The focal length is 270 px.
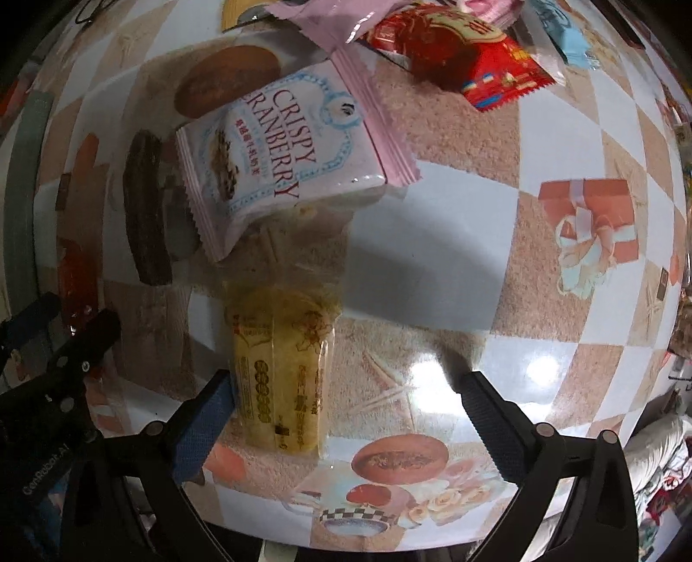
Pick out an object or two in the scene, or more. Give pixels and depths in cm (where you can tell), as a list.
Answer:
- pink Crispy Cranberry pack [281, 159]
- yellow snack pack [281, 371]: 9.9 cm
- dark brown bar [144, 212]

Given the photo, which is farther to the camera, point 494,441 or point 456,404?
point 456,404

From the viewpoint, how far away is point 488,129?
0.283ft

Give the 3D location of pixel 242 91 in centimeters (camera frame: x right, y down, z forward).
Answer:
(-4.4, -8.6, 8.1)

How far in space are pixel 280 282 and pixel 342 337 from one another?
0.034 m

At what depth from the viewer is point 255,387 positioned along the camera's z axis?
10.1 cm

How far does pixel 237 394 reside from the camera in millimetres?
105

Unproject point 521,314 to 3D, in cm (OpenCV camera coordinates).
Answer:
(8.4, 0.9, 10.7)

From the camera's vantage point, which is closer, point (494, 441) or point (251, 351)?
point (494, 441)

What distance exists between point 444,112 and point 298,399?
13.4 cm

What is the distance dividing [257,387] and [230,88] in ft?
0.428

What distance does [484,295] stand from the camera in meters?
0.105

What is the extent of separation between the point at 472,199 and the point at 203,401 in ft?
0.424

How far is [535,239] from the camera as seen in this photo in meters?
0.098

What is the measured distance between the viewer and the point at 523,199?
9.3cm

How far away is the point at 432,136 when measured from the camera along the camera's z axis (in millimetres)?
89

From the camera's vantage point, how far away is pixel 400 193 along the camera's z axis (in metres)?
0.095
